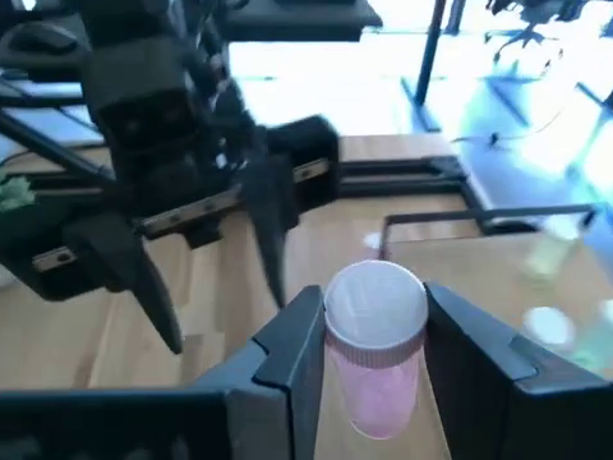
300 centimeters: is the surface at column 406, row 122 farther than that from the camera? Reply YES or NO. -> NO
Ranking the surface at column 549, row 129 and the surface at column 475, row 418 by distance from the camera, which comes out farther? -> surface at column 549, row 129
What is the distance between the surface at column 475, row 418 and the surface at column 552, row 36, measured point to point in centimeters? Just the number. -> 392
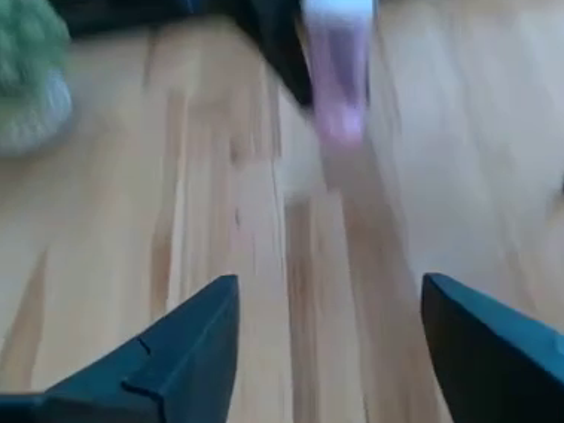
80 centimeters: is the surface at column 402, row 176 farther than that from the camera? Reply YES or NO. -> NO
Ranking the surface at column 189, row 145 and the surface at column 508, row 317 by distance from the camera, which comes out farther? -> surface at column 189, row 145
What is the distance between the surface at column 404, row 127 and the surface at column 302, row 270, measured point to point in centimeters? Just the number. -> 14
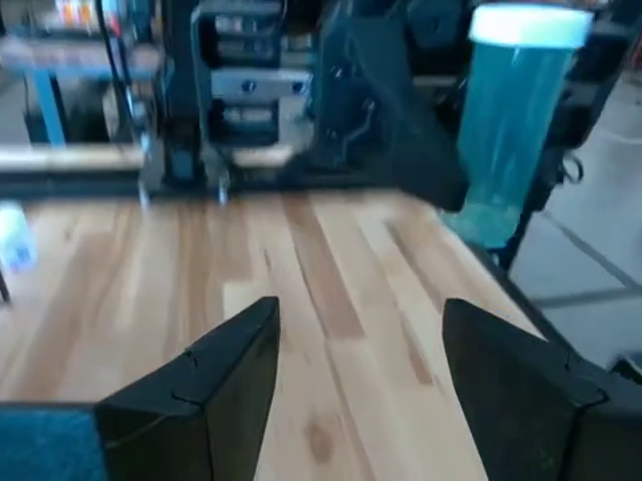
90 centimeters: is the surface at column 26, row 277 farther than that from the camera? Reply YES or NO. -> NO
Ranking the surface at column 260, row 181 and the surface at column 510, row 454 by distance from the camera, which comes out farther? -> surface at column 260, row 181
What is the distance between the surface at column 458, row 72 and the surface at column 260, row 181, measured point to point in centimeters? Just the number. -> 49
